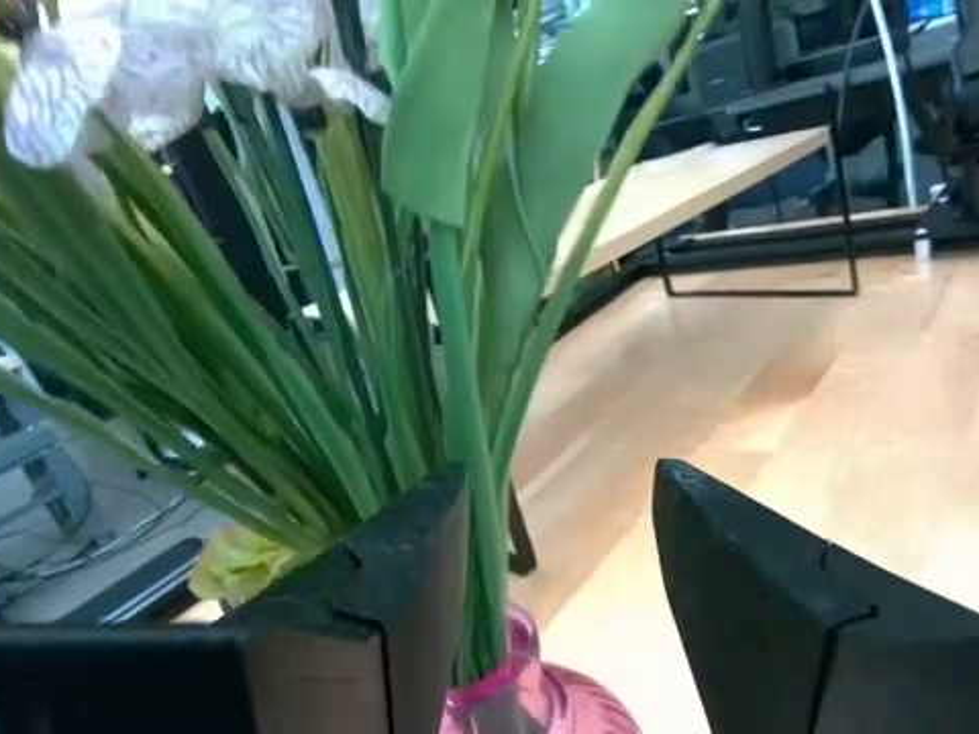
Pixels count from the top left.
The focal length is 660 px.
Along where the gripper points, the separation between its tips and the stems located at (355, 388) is 23 mm.
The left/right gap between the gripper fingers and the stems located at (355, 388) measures 38 mm left.
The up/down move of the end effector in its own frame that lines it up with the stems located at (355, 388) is 9 mm up.
